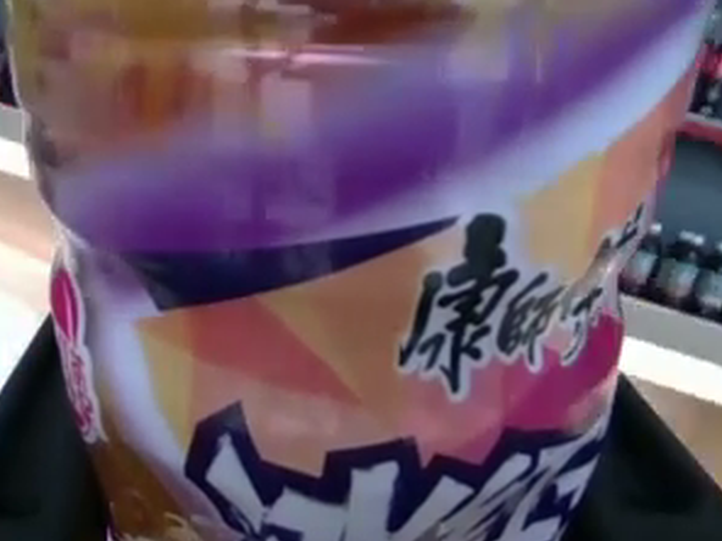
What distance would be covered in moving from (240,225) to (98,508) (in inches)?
1.66

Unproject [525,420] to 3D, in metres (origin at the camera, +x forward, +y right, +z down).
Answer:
(0.073, 0.014, 0.013)

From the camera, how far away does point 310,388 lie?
6.6 cm

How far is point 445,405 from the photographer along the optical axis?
0.07 metres

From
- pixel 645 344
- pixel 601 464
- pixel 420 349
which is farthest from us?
pixel 645 344

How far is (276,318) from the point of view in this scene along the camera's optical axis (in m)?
0.06

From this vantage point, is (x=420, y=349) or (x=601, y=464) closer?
(x=420, y=349)

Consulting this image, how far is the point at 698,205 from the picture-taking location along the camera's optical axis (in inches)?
71.01

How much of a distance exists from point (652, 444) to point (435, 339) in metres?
0.04

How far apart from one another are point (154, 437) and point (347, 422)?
0.061ft

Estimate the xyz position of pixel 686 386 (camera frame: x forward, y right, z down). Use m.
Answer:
(0.427, 0.161, 0.059)

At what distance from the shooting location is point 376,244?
63 mm

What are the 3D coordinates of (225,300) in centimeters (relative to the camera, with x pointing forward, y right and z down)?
(6.4, -1.1, 0.2)

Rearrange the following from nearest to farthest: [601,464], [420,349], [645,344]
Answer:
[420,349] < [601,464] < [645,344]

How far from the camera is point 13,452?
0.08 metres

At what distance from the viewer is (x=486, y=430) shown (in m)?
0.07

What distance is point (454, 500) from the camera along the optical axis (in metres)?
0.07

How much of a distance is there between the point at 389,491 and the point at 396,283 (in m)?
0.02

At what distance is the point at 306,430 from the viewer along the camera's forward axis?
0.07m

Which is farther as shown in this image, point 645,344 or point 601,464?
point 645,344
